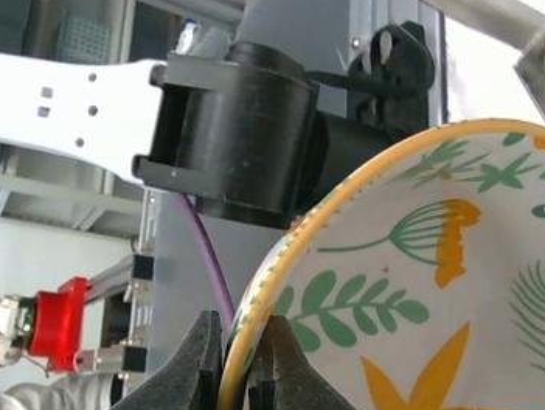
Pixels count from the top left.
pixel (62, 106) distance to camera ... 322 mm
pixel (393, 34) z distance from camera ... 396 mm
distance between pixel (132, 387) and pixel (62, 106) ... 514 mm
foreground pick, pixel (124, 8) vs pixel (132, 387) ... Pixel (132, 387)
